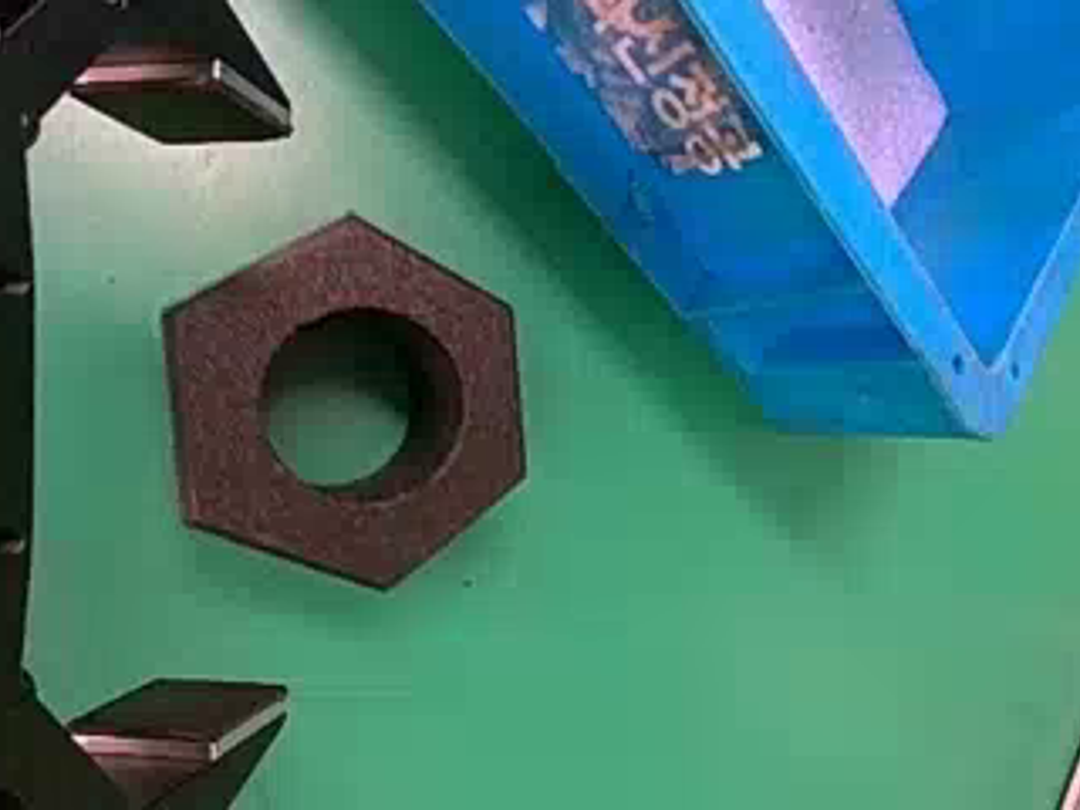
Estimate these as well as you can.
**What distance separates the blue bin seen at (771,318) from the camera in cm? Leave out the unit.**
27.2

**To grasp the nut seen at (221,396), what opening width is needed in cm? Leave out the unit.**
8.4

